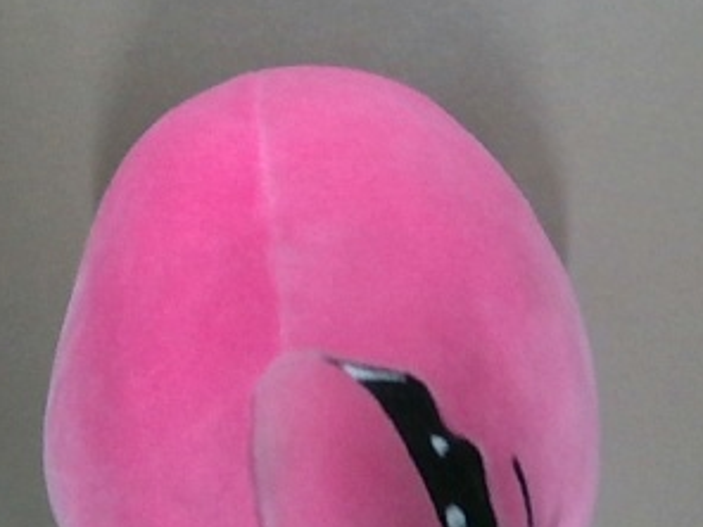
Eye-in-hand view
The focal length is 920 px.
3D dist point (262, 331) to point (65, 267)	0.15 meters.
the toy at (312, 373) z distance from camera	0.18 meters.
excess range of point (613, 91) relative to point (262, 331)	0.11 meters.
point (214, 264) range from camera	0.19 meters.
closer to camera (point (89, 473) vs point (65, 267))	Point (89, 473).
